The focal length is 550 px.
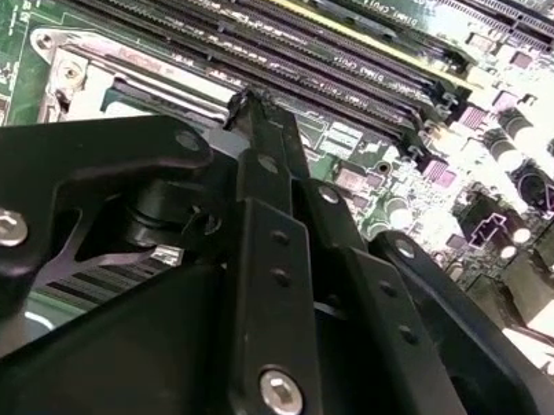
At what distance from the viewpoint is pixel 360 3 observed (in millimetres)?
170

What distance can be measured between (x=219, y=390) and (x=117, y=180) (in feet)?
0.146

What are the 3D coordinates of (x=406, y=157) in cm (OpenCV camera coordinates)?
(4.2, -1.7, 18.4)

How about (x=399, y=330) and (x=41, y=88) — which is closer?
(x=399, y=330)

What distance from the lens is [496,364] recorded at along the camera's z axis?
101mm

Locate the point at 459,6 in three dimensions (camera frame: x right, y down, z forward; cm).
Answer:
(5.4, -5.9, 16.1)

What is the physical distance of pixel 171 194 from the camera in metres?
0.106

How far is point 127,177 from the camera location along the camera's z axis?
0.314 ft

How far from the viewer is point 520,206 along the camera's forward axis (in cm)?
21.1

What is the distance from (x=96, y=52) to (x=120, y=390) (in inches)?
5.55

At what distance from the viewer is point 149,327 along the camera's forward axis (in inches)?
2.86

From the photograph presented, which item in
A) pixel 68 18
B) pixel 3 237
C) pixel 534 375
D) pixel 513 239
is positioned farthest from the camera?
pixel 513 239

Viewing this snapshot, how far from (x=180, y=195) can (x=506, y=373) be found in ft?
0.216

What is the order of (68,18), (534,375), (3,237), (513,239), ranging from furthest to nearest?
(513,239) → (68,18) → (534,375) → (3,237)

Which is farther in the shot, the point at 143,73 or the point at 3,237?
the point at 143,73

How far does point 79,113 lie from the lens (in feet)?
0.602

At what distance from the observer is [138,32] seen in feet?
0.557

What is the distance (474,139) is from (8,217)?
0.544 feet

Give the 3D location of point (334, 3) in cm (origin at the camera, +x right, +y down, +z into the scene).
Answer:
(1.8, -6.2, 16.4)

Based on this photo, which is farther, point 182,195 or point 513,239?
point 513,239

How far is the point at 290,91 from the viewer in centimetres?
18.3

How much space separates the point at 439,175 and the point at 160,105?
0.097m

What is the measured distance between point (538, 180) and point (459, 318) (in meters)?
0.107
